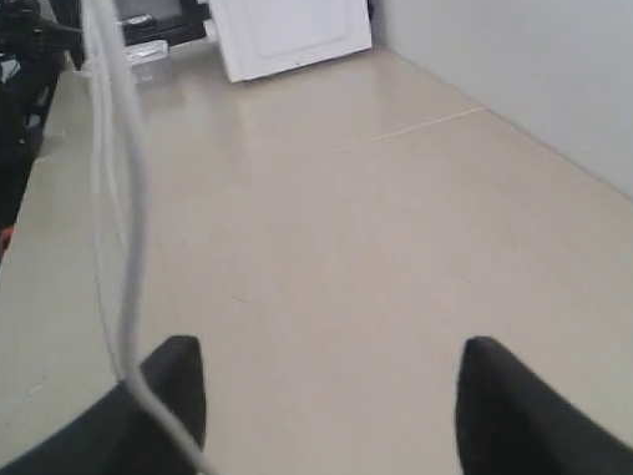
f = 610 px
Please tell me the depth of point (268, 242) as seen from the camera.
Maybe 28.4 in.

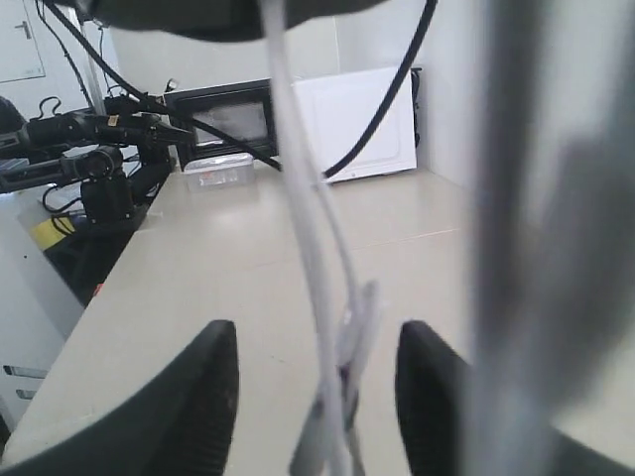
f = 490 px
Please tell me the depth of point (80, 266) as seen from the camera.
Maybe 47.7 in.

